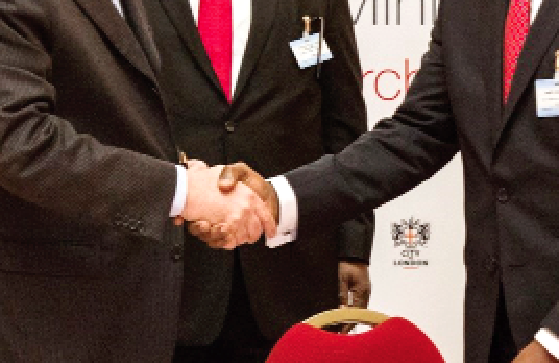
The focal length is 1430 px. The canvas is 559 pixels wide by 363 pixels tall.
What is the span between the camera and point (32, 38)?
274 cm

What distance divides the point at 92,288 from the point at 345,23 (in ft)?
4.75

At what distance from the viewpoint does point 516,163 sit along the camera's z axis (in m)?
2.82

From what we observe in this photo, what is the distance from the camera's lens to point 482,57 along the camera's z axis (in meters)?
2.95

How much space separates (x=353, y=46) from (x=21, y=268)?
1.51 m

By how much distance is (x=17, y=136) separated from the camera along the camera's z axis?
2.66 meters

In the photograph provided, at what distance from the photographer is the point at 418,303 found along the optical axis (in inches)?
190

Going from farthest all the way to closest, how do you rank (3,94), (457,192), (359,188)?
1. (457,192)
2. (359,188)
3. (3,94)

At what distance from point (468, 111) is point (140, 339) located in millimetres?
815

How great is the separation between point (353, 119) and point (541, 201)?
4.03 feet

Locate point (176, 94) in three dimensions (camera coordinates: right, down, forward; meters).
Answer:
(-0.28, -0.23, 3.83)

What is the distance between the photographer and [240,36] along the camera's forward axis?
3.92 meters

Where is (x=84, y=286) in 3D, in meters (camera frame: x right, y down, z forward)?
(-0.38, 0.21, 2.82)

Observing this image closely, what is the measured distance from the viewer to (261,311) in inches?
147

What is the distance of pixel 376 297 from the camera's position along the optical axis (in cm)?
484

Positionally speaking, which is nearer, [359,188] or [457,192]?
[359,188]

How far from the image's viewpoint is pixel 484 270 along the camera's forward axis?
2.89m

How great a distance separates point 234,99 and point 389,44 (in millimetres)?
1121

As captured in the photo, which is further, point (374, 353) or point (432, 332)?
point (432, 332)

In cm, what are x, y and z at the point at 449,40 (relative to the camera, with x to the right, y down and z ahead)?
(36, -30, 306)

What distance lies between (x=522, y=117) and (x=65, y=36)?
911mm

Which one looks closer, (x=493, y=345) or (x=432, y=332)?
(x=493, y=345)

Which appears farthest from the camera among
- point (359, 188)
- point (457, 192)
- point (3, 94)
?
point (457, 192)
